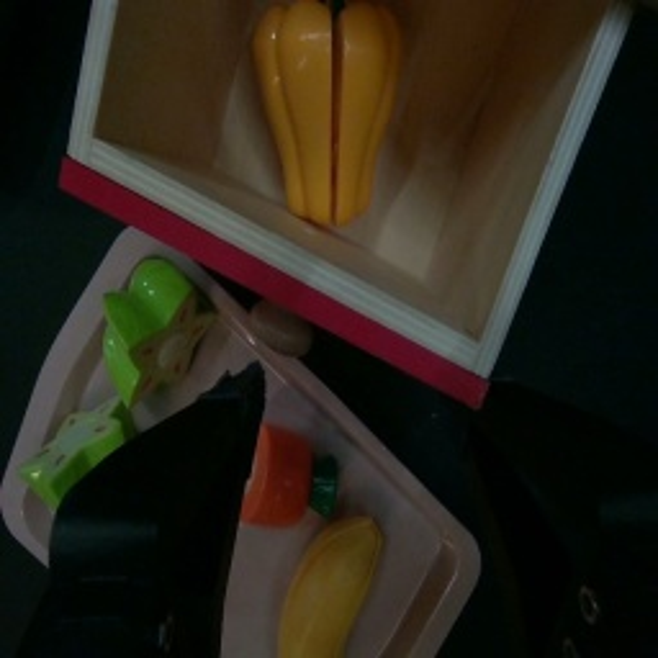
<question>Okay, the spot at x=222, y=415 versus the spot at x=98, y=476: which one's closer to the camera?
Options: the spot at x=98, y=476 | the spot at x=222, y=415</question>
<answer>the spot at x=98, y=476</answer>
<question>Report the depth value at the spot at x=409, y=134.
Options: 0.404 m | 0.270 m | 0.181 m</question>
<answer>0.181 m</answer>
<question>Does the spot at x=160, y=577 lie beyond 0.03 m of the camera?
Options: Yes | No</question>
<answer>Yes</answer>
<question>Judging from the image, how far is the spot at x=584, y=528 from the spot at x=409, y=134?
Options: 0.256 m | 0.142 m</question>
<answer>0.142 m</answer>
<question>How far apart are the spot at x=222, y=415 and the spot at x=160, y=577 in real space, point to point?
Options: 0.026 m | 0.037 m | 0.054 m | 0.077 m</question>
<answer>0.037 m</answer>
